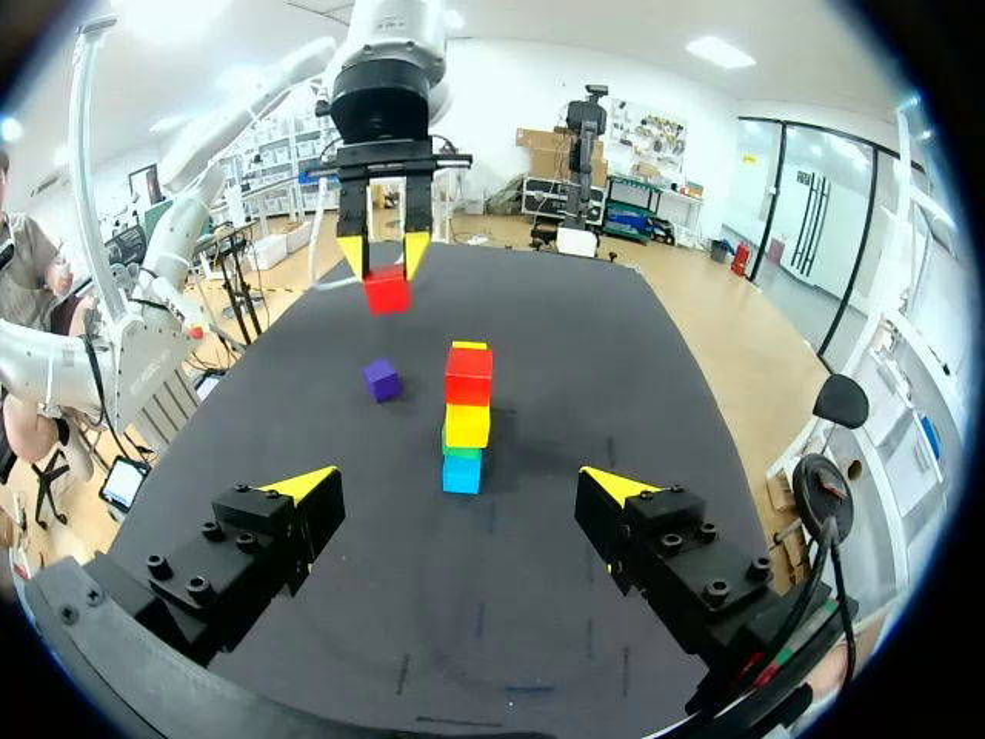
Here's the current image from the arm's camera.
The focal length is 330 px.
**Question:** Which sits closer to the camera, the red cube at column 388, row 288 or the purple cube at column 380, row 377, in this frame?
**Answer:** the red cube

